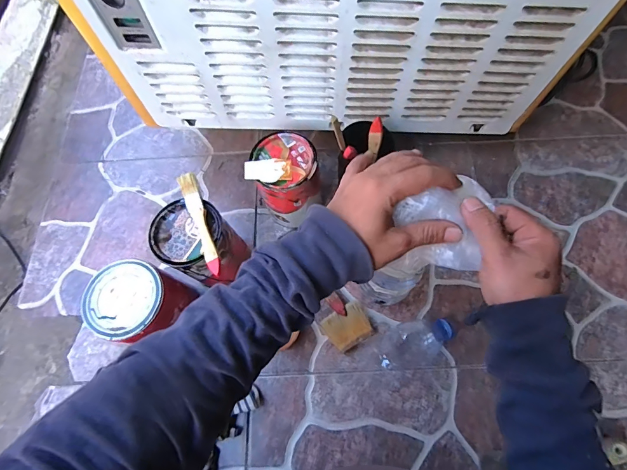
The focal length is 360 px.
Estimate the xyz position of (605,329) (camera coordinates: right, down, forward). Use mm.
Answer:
(461, 149, 534)

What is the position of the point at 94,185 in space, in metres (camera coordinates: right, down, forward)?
(-0.417, -0.094, 0.717)

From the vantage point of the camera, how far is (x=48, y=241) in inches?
26.90

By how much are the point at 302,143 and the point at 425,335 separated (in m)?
0.344

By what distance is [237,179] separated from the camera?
683 mm

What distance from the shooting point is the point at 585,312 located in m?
0.547

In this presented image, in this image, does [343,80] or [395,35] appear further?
[343,80]

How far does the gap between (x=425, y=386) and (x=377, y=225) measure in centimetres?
36.6

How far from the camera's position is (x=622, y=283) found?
21.80 inches

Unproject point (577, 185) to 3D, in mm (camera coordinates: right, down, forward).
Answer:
(483, -91, 622)

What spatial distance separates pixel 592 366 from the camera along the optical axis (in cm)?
52.0

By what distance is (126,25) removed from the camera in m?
0.432

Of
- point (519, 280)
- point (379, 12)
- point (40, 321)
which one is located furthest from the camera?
point (40, 321)

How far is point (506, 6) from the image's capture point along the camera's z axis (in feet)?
1.240

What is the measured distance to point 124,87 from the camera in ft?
1.737

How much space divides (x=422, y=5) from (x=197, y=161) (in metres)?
0.489

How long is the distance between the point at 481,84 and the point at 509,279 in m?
0.357

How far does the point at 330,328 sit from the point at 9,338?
55.0 centimetres

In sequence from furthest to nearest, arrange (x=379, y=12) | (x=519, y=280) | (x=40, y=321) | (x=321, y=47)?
(x=40, y=321), (x=321, y=47), (x=379, y=12), (x=519, y=280)

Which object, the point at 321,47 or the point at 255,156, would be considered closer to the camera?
the point at 321,47

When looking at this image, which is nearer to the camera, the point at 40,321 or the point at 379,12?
the point at 379,12

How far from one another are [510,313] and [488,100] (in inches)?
15.57

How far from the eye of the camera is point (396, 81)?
491 millimetres
